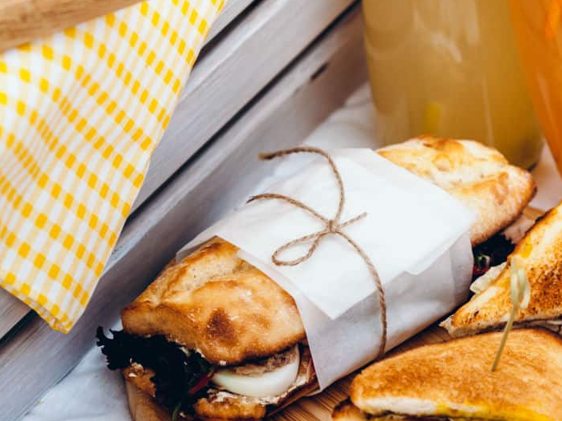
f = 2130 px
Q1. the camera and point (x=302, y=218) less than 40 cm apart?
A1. Nope

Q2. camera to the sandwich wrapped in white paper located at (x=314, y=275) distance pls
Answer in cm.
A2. The camera is 87.1 cm from the sandwich wrapped in white paper located at (x=314, y=275).

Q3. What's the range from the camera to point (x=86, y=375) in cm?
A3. That's 92.4 cm.

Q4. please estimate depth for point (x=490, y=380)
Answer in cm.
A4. Approximately 82.2 cm.

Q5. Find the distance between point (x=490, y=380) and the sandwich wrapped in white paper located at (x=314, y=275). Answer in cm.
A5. approx 9.4 cm

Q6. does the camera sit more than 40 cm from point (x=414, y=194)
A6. Yep

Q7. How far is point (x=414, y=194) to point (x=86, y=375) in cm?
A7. It comes to 16.3 cm.

